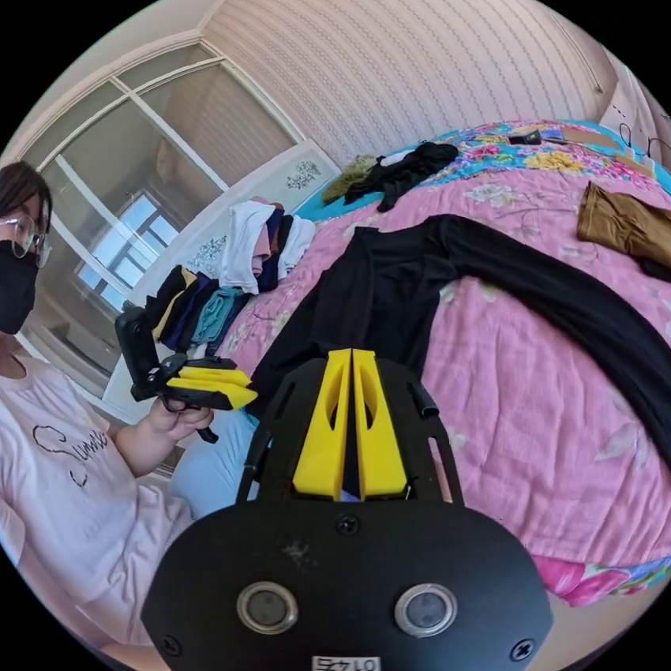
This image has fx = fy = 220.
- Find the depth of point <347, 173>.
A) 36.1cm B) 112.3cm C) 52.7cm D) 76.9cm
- B)
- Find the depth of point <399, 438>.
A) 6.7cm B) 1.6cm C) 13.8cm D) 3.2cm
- A)
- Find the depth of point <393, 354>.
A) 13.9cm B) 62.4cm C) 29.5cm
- C)
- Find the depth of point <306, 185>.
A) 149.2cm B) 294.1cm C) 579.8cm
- A)
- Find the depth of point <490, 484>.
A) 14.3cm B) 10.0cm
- A)
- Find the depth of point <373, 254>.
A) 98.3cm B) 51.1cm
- B)
